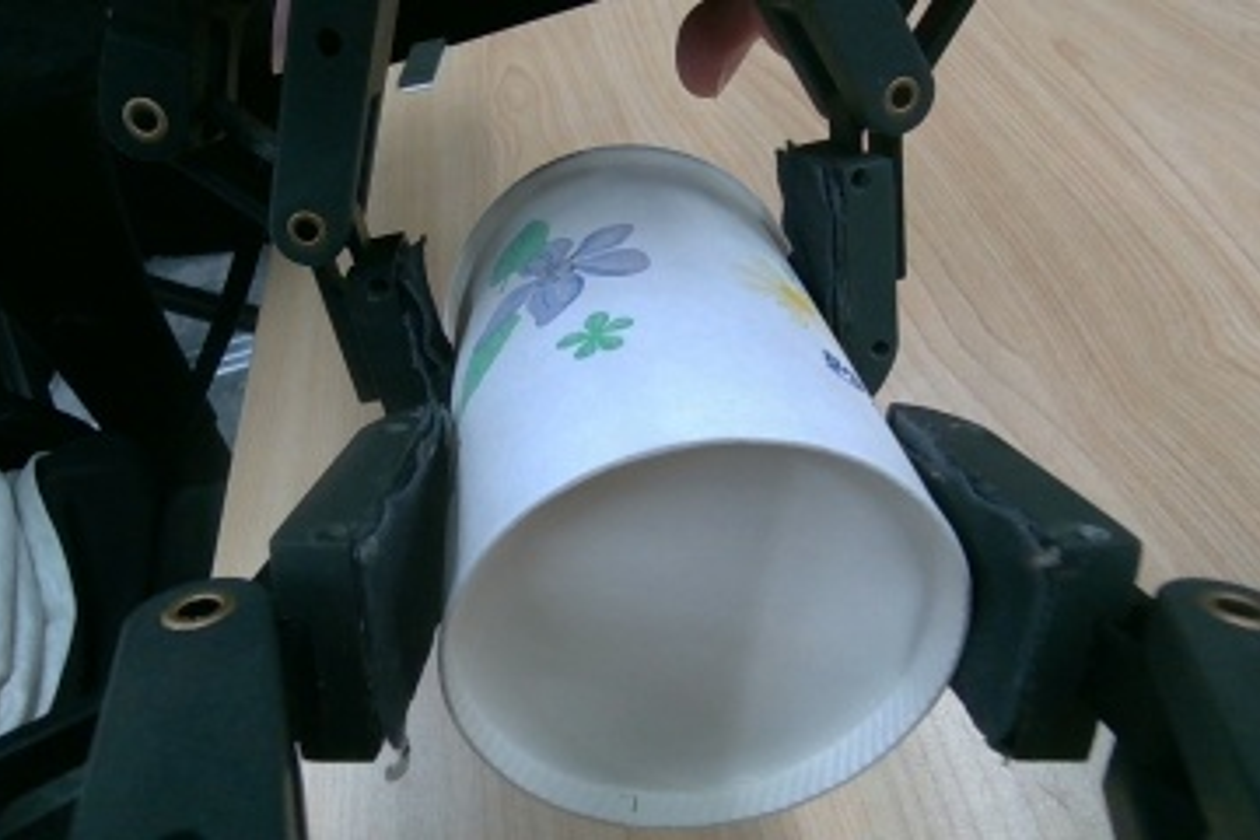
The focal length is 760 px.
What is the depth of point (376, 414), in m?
0.265
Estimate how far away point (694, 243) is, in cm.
8.8
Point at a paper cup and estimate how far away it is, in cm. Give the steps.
Pixel: (705, 624)
Edge pixels: (459, 482), (921, 492)
Apparent size = sqrt((921 - 459)^2 + (492 - 482)^2) = 462 px
Physical size ≈ 4.2 cm
Depth = focal length * physical size / apparent size = 760 * 4.2 / 462 = 6.9 cm
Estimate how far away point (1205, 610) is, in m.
0.060
